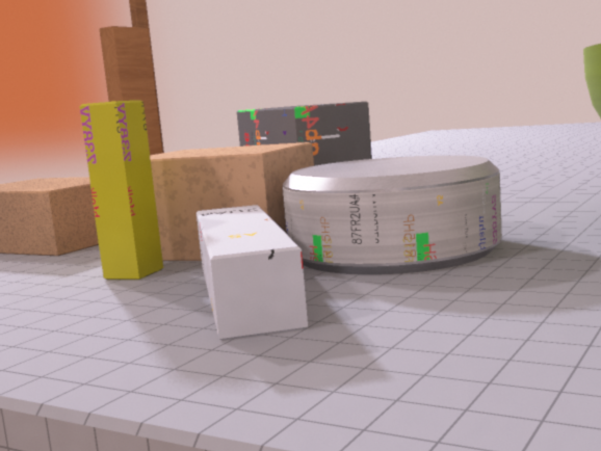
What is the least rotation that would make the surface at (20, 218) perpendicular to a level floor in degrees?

0

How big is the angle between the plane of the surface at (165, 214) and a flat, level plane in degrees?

90

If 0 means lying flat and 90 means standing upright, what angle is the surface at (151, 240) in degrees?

90

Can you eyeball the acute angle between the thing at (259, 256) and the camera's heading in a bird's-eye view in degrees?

9

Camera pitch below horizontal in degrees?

9

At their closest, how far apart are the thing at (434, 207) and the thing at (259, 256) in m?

0.01

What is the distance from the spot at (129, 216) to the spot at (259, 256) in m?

0.10

